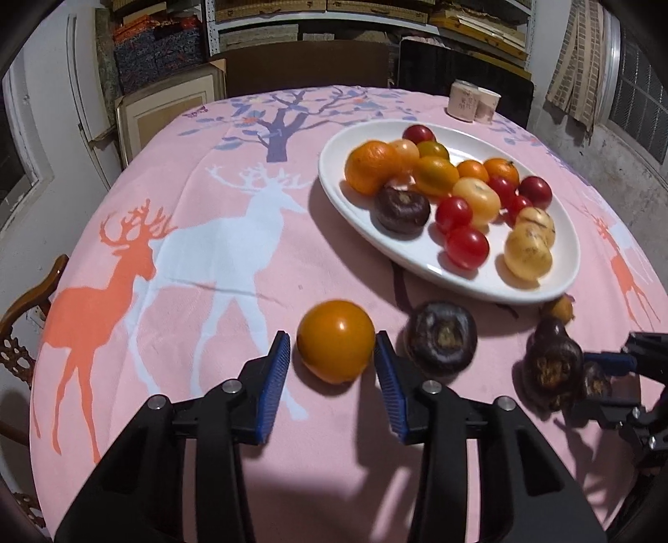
Which is farther away in this picture, pixel 304,176 or pixel 484,287?
Pixel 304,176.
Which is farther away in this picture, pixel 342,183 or pixel 514,315?
Pixel 342,183.
Which is farther away in this picture, pixel 538,221 or pixel 489,236?
Pixel 489,236.
Estimate the camera's range to pixel 188,183. I need it in meters.
Its depth is about 0.216m.
Measure how far pixel 484,287 and pixel 188,183 are from each other. I need it in meters.
approx 0.262m
